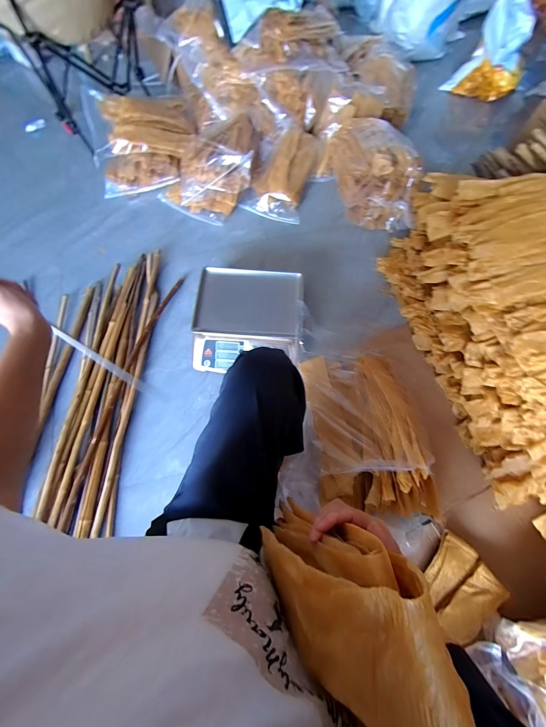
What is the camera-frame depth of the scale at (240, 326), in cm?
86.8
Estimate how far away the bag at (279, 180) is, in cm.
110.3
